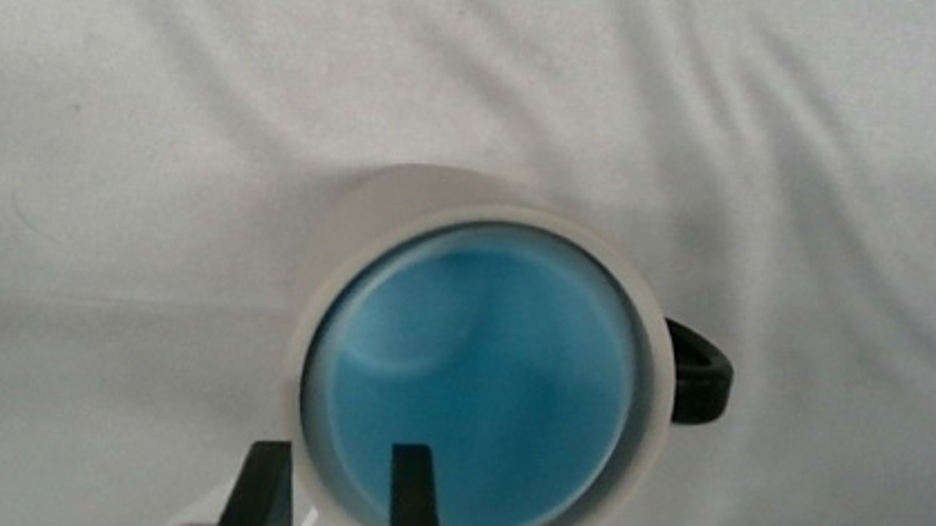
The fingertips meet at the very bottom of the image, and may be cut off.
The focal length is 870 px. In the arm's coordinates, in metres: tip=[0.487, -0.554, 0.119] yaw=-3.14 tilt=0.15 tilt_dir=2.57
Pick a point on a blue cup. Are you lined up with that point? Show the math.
Blue cup: at (478, 370)
Where the gripper would land: (329, 426)
Offset right in the image ≈ 0.046 m
Offset up in the image ≈ -0.006 m, after correcting for the viewing angle (in raw pixels, the point is above the landing spot)
Image right, in the arm's axes = (cos(yaw), sin(yaw)) = (cos(-3.14), sin(-3.14)) = (-1.000, -0.002)
Image up, in the arm's axes = (-sin(yaw), cos(yaw)) = (0.002, -1.000)
Move = offset right · image right + offset up · image up = 0.046 · (-1.000, -0.002) + (-0.006) · (0.002, -1.000) = (-0.046, 0.006) m
Goal = tip + move = (0.487, -0.554) + (-0.046, 0.006) = (0.441, -0.548) m
Length of the move = √((-0.046)² + 0.006²) = 0.046 m
Lined up (within 0.02 m)? 0.046 ≥ 0.02, so no
